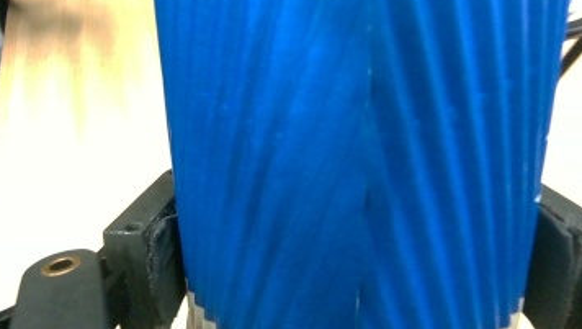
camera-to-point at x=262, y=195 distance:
5 centimeters
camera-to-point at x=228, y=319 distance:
6 centimeters
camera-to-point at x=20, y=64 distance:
30 centimeters
